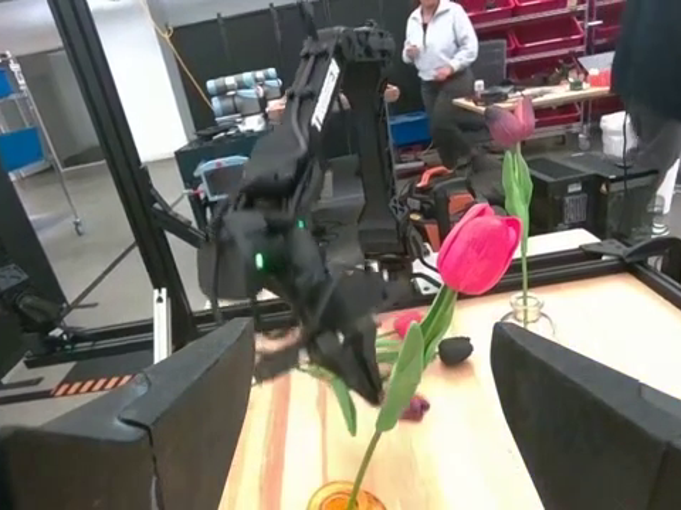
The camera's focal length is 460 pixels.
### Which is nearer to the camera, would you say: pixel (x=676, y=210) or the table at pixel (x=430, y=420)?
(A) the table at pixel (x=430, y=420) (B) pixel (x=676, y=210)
(A) the table at pixel (x=430, y=420)

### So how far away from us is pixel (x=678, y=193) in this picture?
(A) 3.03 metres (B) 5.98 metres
(A) 3.03 metres

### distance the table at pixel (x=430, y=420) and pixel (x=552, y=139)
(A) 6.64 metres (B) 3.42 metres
(B) 3.42 metres

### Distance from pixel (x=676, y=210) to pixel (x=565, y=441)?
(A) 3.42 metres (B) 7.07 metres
(A) 3.42 metres

